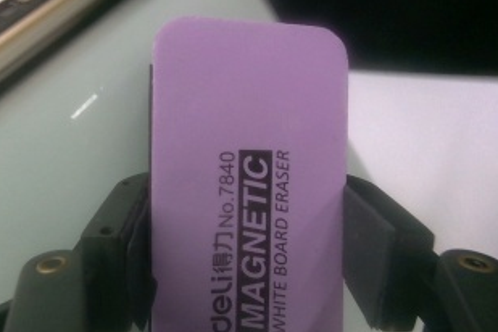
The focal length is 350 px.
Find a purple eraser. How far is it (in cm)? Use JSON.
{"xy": [249, 126], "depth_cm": 7.7}
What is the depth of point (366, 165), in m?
0.378
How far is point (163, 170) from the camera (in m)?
0.077
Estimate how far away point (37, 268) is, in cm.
6.1
